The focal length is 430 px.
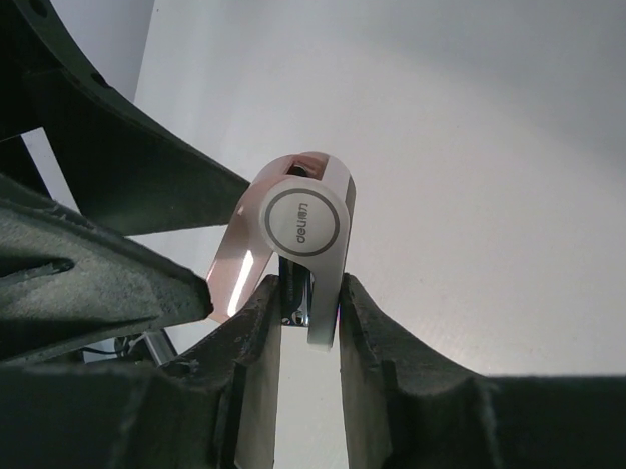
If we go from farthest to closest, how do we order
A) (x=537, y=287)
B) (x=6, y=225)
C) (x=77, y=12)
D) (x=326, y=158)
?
1. (x=77, y=12)
2. (x=537, y=287)
3. (x=326, y=158)
4. (x=6, y=225)

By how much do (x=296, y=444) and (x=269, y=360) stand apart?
28.8 centimetres

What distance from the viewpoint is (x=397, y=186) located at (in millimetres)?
262

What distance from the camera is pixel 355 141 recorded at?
0.947ft

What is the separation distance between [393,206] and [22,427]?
0.24m

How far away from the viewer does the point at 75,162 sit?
16.7 cm

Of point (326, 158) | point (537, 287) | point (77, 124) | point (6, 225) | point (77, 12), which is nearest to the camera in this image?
point (6, 225)

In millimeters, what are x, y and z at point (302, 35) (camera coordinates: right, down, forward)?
(-7, -153, 329)

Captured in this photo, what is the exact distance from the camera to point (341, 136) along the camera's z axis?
298mm

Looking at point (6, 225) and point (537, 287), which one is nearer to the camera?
point (6, 225)

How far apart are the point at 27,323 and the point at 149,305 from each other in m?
0.04

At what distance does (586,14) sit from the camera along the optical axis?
0.19 metres

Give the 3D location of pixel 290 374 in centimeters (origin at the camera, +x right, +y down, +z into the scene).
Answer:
(-1.7, 10.9, 33.6)

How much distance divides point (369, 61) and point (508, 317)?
0.586 feet

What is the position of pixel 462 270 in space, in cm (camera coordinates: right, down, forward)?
(8.0, 1.9, 22.9)

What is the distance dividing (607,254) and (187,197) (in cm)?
17.6

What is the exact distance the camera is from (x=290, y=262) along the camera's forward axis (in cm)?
12.9

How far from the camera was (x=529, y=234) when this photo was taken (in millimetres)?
203

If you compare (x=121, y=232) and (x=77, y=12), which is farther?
(x=77, y=12)

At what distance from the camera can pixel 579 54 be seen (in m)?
0.19

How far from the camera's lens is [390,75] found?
10.51 inches

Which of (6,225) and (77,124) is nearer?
(6,225)

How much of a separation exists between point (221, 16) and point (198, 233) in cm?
21.8
